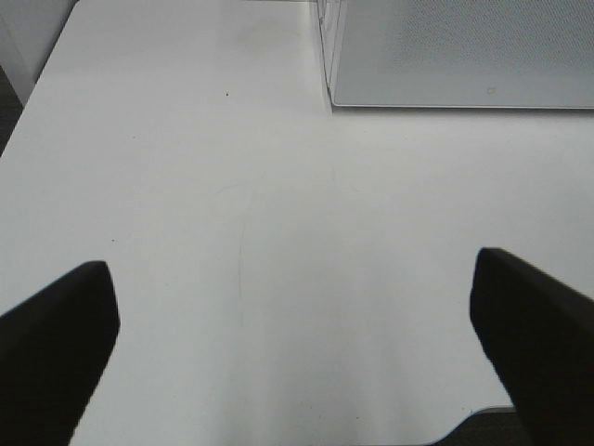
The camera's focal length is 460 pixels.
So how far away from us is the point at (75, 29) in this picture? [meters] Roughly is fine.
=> 0.64 m.
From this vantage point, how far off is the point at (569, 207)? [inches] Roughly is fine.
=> The camera is 18 in from the point at (569, 207).
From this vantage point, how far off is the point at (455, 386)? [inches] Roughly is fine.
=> Depth: 14 in.
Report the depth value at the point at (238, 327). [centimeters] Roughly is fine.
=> Roughly 37 cm.
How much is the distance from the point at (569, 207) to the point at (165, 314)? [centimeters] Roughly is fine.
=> Looks like 40 cm.
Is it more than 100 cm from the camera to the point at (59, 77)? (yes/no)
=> No.
